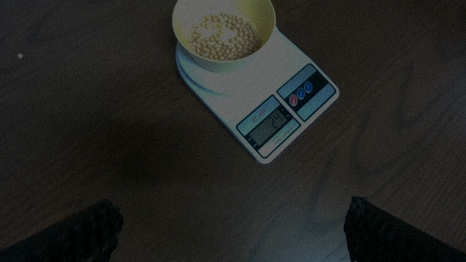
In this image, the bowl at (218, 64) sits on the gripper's left.
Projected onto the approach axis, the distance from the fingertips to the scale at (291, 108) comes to 22.1 centimeters.
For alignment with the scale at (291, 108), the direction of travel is right.
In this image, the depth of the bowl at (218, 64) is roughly 26.0 centimeters.
